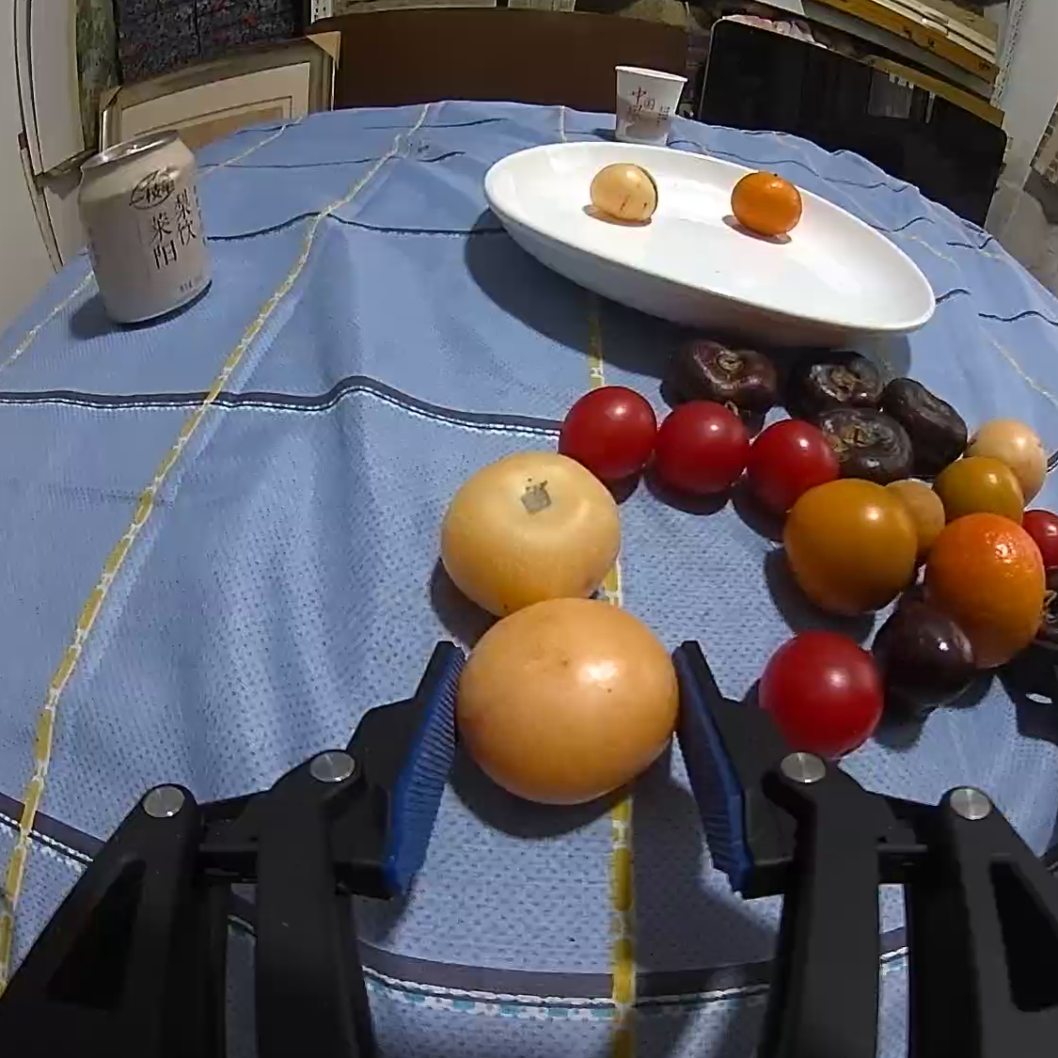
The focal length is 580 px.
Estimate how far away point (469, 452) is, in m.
0.18
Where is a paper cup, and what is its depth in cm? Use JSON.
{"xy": [644, 92], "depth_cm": 45.2}
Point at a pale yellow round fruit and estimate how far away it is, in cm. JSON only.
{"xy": [565, 686], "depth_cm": 9.9}
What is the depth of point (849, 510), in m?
0.14
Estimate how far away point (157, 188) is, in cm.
18.2
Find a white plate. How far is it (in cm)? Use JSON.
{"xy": [821, 284], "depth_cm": 29.8}
